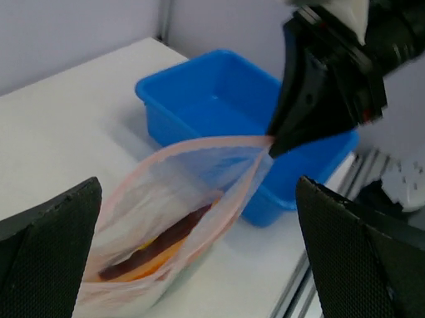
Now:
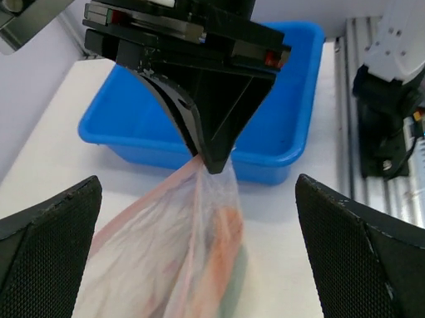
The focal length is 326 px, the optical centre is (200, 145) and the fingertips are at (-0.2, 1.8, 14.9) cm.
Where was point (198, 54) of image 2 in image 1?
[346, 77]
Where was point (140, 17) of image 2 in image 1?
[339, 36]
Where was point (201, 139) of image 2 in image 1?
[290, 128]
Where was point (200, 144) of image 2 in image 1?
[285, 131]
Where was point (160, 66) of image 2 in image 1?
[330, 70]
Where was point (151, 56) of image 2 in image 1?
[332, 60]
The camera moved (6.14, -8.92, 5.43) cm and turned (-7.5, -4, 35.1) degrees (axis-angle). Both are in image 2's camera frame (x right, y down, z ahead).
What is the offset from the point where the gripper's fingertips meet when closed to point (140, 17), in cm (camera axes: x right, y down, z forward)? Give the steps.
Match in image 1: (339, 36)
Lens distortion: small
With the camera's turn undone = (339, 36) rotated by (7.5, 4, -35.1) degrees = (265, -90)
Parallax in x = 265 - 140 = 125 px
Pixels from centre = 265 - 200 = 65 px
Depth = (focal length * move right - pixels from centre * move ahead) / parallax = (326 * 6.14 - 65 * 5.43) / 125 = (2001.64 - 352.95) / 125 = 1648.69 / 125 = 13.2 cm
Right of the camera = (x - centre x) * depth / focal length = (140 - 200) * 13.2 / 326 = -2.4 cm
Down from the camera = (y - centre y) * depth / focal length = (17 - 145) * 13.2 / 326 = -5.2 cm
From the fingertips = (right, down, depth) - fingertips = (-2.4, -5.2, 13.2) - (-0.2, 1.8, 14.9) = (-2.2, -7.0, -1.7) cm
Would closing now pinch that exact spot? no
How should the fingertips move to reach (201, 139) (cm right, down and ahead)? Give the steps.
Match in image 1: (290, 128)
Lens distortion: small
With the camera's turn undone = (290, 128) rotated by (7.5, 4, -35.1) degrees = (276, 28)
Parallax in y = 28 - 139 = -111 px
Pixels from centre = 28 - 145 = -117 px
Depth = (focal length * move down - pixels from centre * move ahead) / parallax = (326 * (-8.92) - (-117) * 5.43) / (-111) = (-2907.92 - (-635.31)) / (-111) = -2272.61 / (-111) = 20.5 cm
Right of the camera = (x - centre x) * depth / focal length = (201 - 200) * 20.5 / 326 = 0.1 cm
Down from the camera = (y - centre y) * depth / focal length = (139 - 145) * 20.5 / 326 = -0.4 cm
From the fingertips = (right, down, depth) - fingertips = (0.1, -0.4, 20.5) - (-0.2, 1.8, 14.9) = (0.3, -2.2, 5.6) cm
Would closing now pinch that exact spot? no
